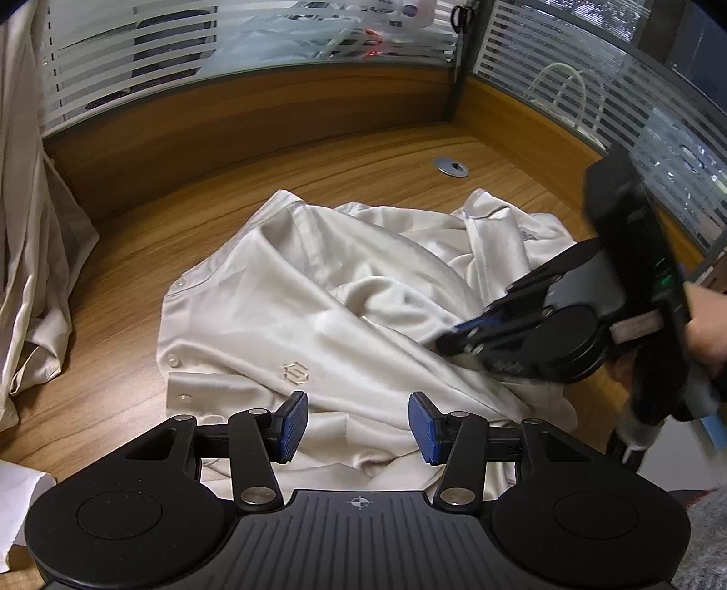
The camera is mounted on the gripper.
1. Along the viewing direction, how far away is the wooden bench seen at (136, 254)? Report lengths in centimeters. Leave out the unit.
31.1
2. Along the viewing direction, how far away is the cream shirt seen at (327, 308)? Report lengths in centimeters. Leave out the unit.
25.6
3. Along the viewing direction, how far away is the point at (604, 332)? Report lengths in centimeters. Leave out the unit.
12.3
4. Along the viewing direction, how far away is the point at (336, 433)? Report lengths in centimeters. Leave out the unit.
21.3
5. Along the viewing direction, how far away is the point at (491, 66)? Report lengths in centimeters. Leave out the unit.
54.1
